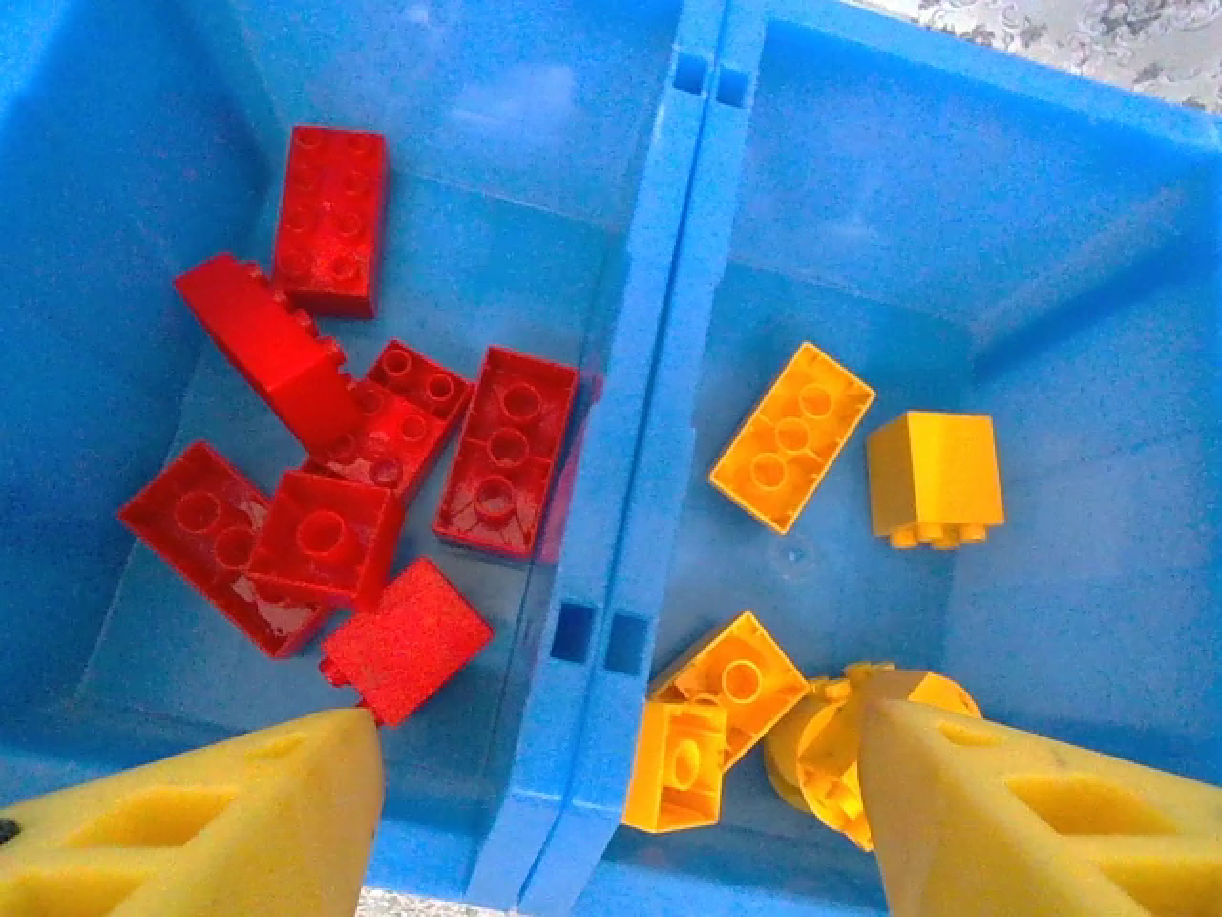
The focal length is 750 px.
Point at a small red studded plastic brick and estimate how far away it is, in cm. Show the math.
Pixel: (396, 654)
Edges: (354, 689), (461, 594)
Apparent size = sqrt((461 - 354)^2 + (689 - 594)^2) = 143 px
True size: about 3.9 cm
Depth = focal length * true size / apparent size = 750 * 3.9 / 143 = 20.5 cm
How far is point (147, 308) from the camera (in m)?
0.220
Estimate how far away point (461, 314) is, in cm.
27.2
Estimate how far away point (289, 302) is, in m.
0.228
